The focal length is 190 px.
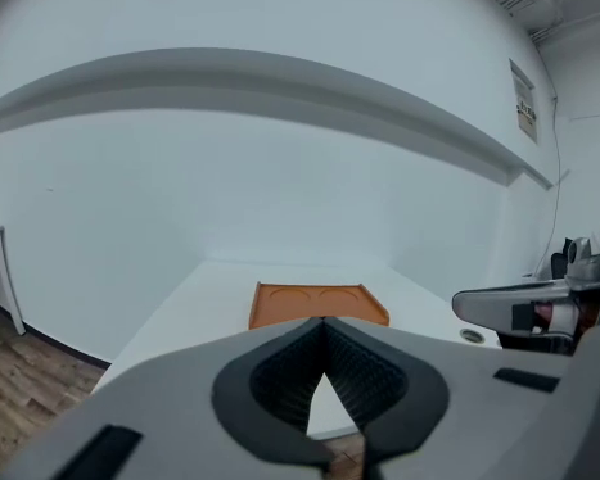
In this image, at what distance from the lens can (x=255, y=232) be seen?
2.417 feet

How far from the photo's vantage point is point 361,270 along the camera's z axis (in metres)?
0.79

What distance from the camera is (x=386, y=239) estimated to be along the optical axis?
2.694ft

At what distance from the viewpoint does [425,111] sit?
2.029 feet

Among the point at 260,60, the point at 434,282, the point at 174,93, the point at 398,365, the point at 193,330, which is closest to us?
the point at 398,365

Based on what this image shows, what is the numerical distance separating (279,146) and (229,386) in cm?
74.7

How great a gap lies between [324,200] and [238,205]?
33.1 centimetres

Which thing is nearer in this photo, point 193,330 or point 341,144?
point 193,330

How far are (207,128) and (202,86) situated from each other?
7.28 inches

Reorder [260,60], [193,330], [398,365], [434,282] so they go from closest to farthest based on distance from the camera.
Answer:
[398,365] → [193,330] → [260,60] → [434,282]

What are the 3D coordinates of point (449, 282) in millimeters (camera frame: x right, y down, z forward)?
(865, 272, 944)

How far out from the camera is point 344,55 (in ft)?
1.59

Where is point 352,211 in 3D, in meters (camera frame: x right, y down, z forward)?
(0.217, -0.119, 0.772)

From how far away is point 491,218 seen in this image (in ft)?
2.99

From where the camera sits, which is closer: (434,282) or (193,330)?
(193,330)

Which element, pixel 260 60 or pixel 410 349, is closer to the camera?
pixel 410 349

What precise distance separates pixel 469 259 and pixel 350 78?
119.5 centimetres

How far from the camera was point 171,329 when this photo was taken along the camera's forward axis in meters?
0.34

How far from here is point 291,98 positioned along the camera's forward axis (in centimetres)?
64.6

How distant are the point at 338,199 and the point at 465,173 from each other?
2.591ft

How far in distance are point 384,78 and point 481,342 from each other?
2.836 feet

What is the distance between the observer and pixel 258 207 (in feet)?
2.36

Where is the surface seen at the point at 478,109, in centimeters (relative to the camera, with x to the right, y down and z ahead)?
(85.0, -62.0, 58.1)
